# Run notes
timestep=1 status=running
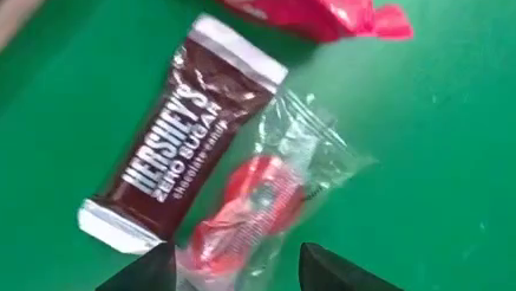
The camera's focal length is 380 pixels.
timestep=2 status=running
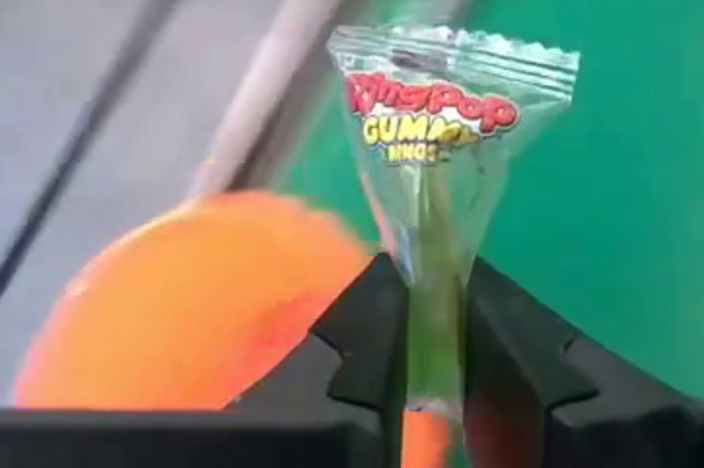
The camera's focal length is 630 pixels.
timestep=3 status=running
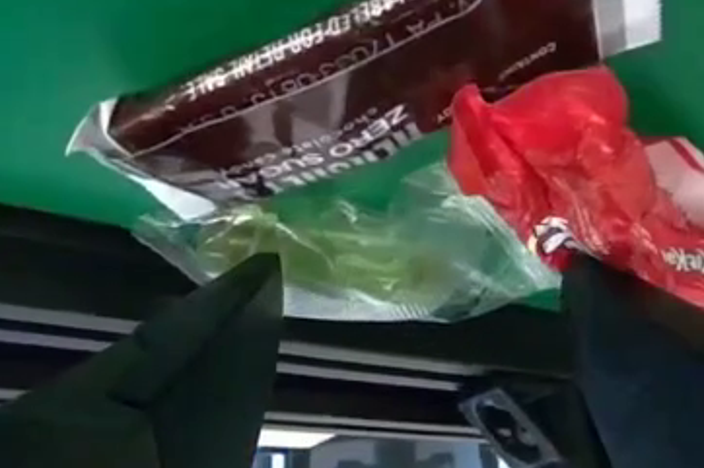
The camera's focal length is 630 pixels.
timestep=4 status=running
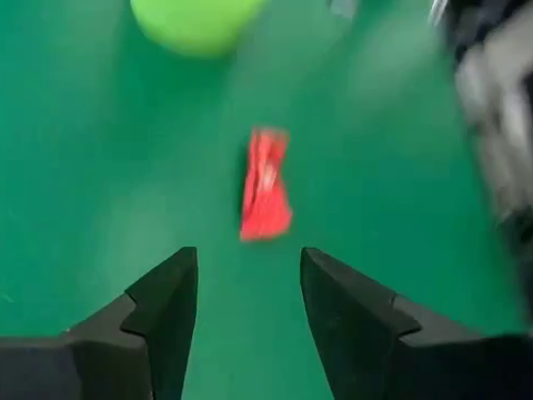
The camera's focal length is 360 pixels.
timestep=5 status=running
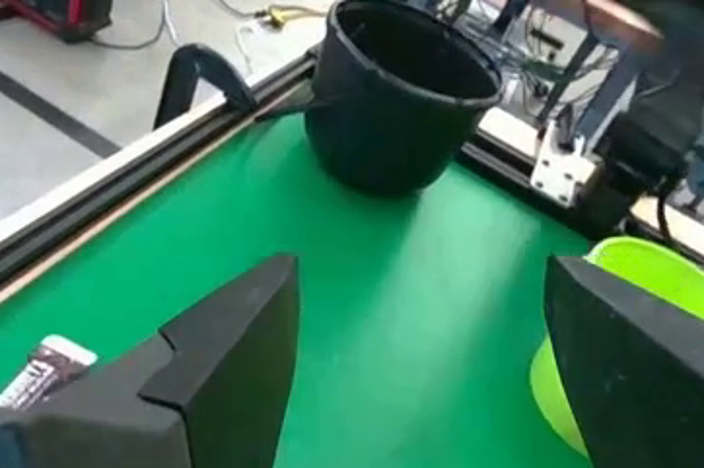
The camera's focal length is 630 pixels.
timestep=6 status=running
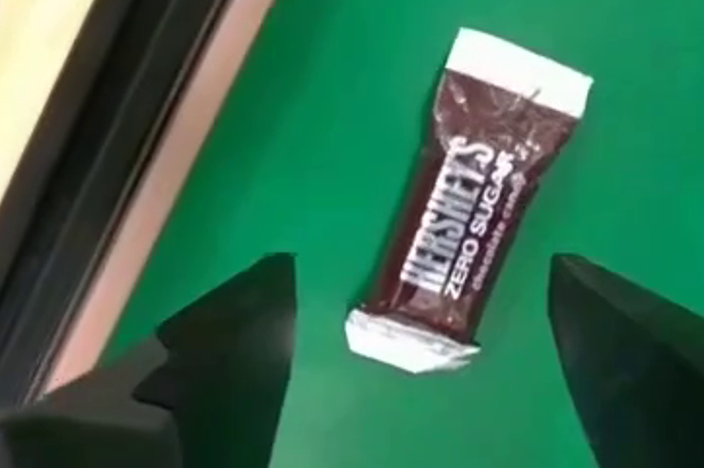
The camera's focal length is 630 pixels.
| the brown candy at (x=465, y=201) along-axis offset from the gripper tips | 3.0 cm |
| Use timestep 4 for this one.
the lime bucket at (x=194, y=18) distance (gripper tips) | 23.7 cm |
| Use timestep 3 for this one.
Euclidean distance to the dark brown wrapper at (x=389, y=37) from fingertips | 5.2 cm |
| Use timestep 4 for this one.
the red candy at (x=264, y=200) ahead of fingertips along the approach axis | 16.4 cm |
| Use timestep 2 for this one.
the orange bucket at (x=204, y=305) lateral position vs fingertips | left: 9.2 cm |
